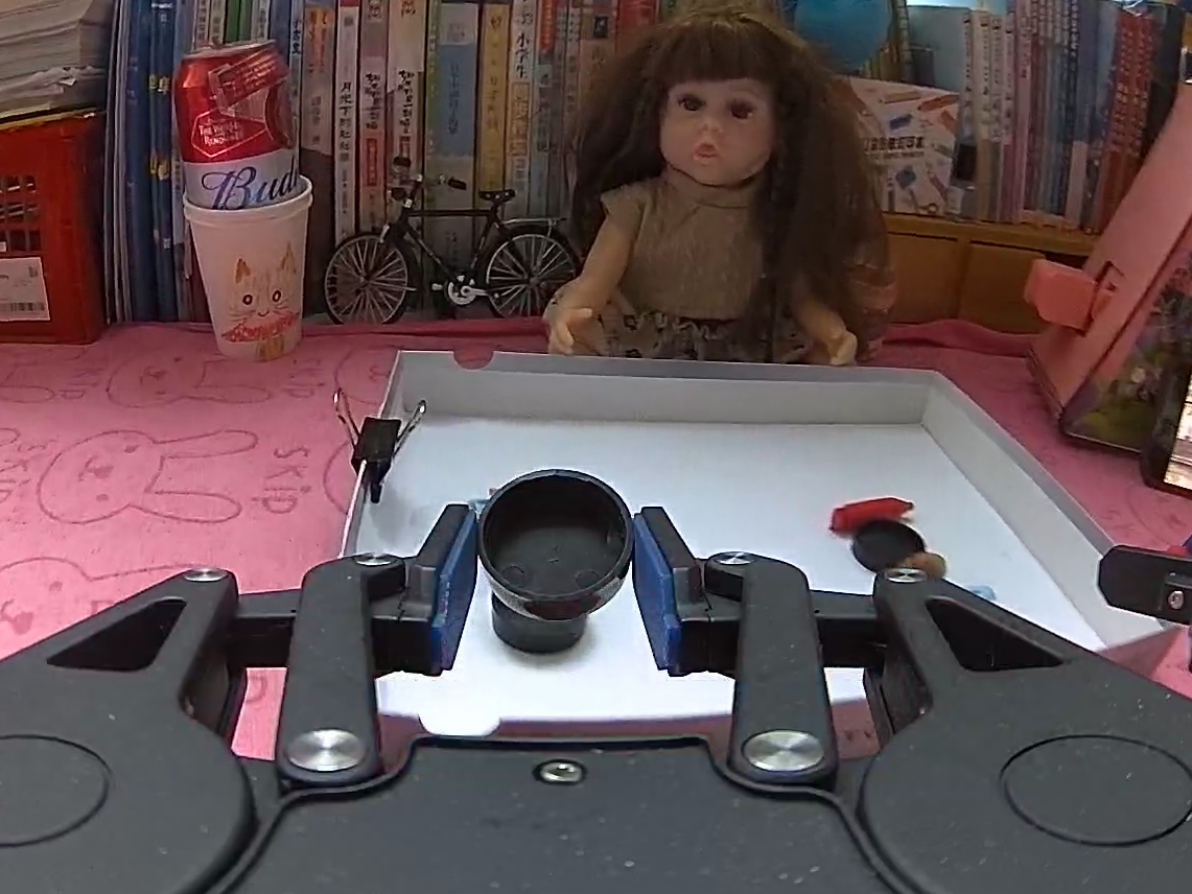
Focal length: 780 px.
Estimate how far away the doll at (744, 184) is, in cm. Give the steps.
Real span ≈ 17.8 cm
Edges: (573, 176), (873, 190)
Span in pixels = sqrt((873 - 573)^2 + (190 - 176)^2) = 300 px
Distance = focal length * real span / span in pixels = 780 * 17.8 / 300 = 46.3 cm
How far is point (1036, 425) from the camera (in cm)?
43.4
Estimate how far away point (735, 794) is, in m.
0.055
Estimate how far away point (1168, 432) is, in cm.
36.0
